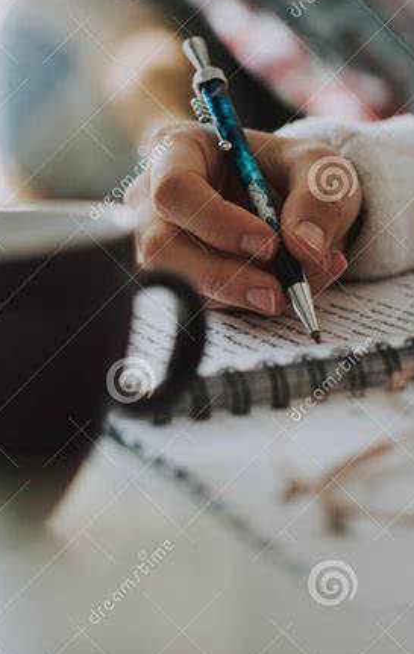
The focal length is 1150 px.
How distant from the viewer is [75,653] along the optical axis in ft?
1.10

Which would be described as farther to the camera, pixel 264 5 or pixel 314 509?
pixel 264 5

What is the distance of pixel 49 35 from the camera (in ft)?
1.27

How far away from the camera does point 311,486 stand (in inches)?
12.8

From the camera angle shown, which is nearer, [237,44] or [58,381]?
[58,381]

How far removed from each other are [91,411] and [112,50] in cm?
13

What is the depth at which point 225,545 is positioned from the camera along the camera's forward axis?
0.33 metres

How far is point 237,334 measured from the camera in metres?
0.33

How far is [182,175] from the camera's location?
360mm

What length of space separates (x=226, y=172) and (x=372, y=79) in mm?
76

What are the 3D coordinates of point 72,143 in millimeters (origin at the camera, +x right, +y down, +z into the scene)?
(-45, -61, 383)

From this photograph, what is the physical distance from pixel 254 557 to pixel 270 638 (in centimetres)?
2

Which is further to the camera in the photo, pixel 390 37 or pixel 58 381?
pixel 390 37

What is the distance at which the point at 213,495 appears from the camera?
0.33 meters

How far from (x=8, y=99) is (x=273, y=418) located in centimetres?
15

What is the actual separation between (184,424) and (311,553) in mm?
51

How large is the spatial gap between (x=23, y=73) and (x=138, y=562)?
0.55ft

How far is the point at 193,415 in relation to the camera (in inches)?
13.0

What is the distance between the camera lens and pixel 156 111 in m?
0.37

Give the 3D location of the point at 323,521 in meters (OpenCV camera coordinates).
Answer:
(0.03, 0.05, 0.32)

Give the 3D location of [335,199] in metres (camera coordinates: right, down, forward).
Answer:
(0.04, -0.04, 0.36)
